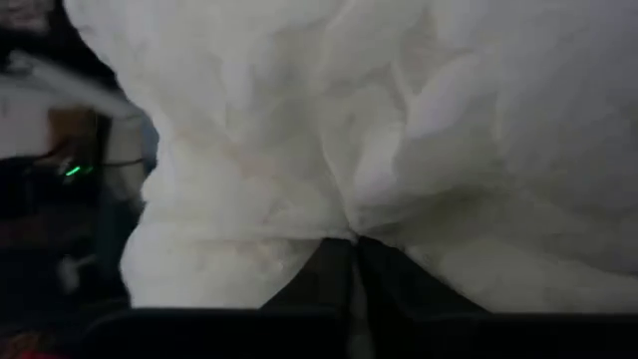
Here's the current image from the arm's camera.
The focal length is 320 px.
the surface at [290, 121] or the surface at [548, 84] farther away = The surface at [290, 121]
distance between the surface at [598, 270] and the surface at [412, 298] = 6.2 centimeters
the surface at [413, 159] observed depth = 9.0 centimeters
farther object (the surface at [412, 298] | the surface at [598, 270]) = The surface at [598, 270]
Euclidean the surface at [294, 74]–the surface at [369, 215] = 5.1 centimeters
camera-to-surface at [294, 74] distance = 10.3 centimeters
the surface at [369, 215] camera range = 10.0 centimeters
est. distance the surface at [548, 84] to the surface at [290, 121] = 7.2 centimeters
